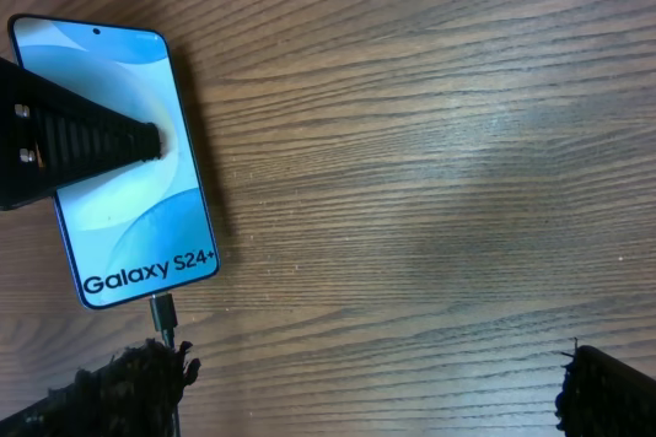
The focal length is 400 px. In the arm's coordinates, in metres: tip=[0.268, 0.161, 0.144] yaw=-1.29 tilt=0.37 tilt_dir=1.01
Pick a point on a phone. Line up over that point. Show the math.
Phone: pixel (130, 212)
Spot straight below the gripper: (441, 239)
Error right in the image ~ -0.168 m
Error up in the image ~ 0.017 m
Image right, in the arm's axes = (cos(yaw), sin(yaw)) = (cos(-1.29), sin(-1.29)) = (0.277, -0.961)
Image up, in the arm's axes = (-sin(yaw), cos(yaw)) = (0.961, 0.277)
Move = error right * image right + error up * image up = -0.168 * (0.277, -0.961) + 0.017 * (0.961, 0.277) = (-0.030, 0.166) m
New position = tip + move = (0.268, 0.161) + (-0.030, 0.166) = (0.238, 0.327) m
Distance to move = sqrt((-0.030)**2 + 0.166**2) = 0.169 m
Lined up to begin with (within 0.02 m)? 0.169 >= 0.02, so no
